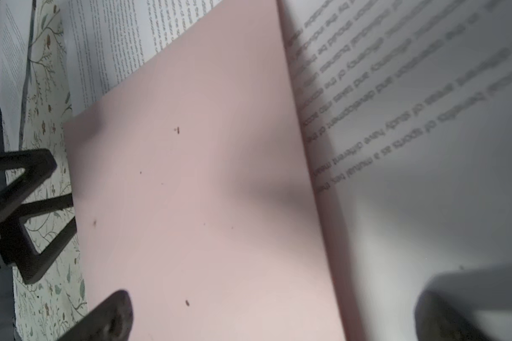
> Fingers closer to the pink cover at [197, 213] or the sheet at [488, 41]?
the pink cover
